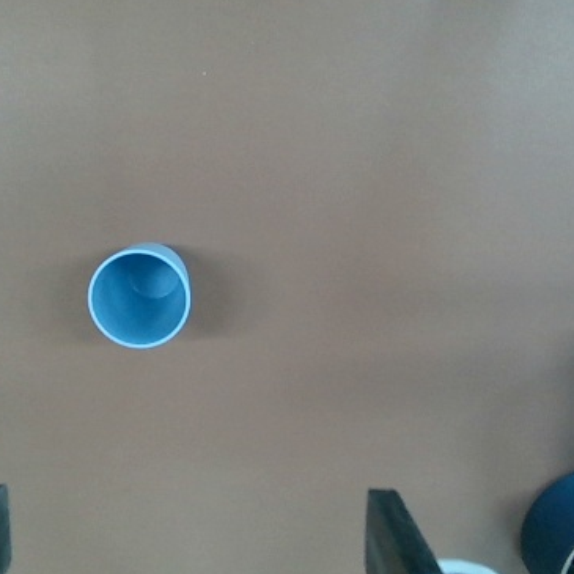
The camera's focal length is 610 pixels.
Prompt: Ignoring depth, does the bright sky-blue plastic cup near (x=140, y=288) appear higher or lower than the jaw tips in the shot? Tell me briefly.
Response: In the shot, the bright sky-blue plastic cup near (x=140, y=288) appears higher than the jaw tips.

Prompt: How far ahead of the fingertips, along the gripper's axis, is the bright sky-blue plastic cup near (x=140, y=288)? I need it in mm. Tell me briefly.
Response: Around 407 mm to go.

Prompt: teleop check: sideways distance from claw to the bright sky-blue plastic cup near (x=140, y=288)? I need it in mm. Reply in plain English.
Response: Roughly 72 mm left for the bright sky-blue plastic cup near (x=140, y=288).

